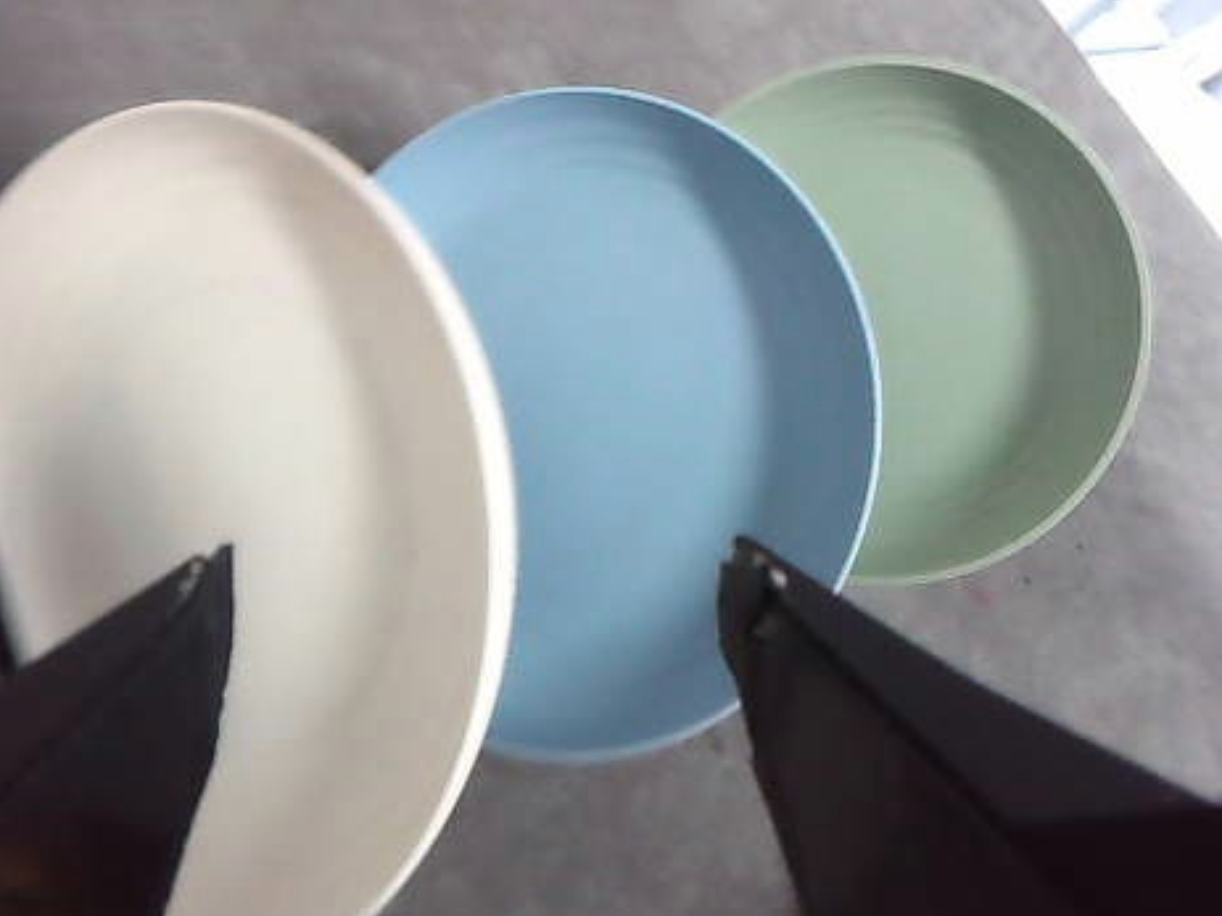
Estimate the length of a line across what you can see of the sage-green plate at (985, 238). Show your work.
Physical size ~ 18.0 cm
Opposite edges: (895, 59), (1032, 536)
Size in pixels = sqrt((1032 - 895)**2 + (536 - 59)**2) = 496 px
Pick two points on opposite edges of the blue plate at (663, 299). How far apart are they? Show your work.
Physical size ~ 18.6 cm
Opposite edges: (592, 91), (715, 720)
Size in pixels = sqrt((715 - 592)**2 + (720 - 91)**2) = 641 px
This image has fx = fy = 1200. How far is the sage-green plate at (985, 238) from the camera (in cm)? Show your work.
Depth = focal length * physical size / size in pixels = 1200 * 18.0 / 496 = 43.5 cm
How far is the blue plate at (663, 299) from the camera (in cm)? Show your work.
Depth = focal length * physical size / size in pixels = 1200 * 18.6 / 641 = 34.8 cm
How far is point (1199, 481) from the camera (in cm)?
69.7
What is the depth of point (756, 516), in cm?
34.1
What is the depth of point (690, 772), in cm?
44.5
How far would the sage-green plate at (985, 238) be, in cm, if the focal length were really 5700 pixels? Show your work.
Depth = focal length * physical size / size in pixels = 5700 * 18.0 / 496 = 206.9 cm
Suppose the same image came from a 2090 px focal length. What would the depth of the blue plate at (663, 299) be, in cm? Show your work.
Depth = focal length * physical size / size in pixels = 2090 * 18.6 / 641 = 60.6 cm
